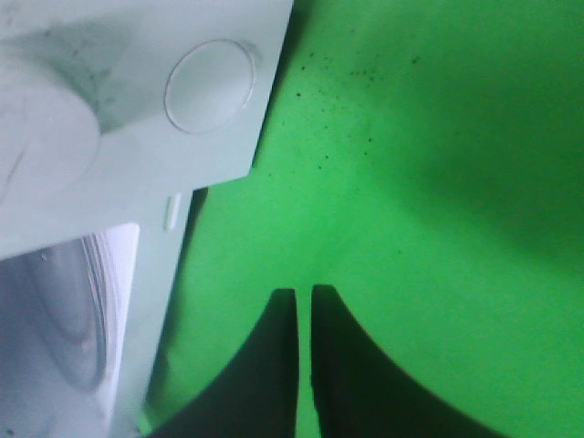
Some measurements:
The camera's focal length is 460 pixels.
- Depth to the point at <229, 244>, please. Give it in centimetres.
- roughly 22.9 cm
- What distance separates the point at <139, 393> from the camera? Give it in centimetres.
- roughly 33.6 cm
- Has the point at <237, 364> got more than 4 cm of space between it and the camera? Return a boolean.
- true
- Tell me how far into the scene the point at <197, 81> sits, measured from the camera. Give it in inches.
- roughly 5.5 in
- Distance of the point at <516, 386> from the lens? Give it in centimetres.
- roughly 13.8 cm
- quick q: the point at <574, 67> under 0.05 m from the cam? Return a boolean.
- false
